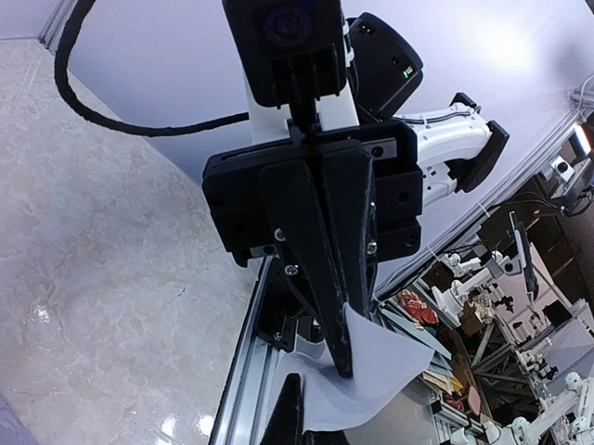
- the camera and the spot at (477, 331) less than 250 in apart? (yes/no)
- yes
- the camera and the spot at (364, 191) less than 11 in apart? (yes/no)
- yes
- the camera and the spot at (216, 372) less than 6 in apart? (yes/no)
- no
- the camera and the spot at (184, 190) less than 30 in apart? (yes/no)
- yes
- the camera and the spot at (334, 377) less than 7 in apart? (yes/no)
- yes
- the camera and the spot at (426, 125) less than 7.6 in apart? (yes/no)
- no
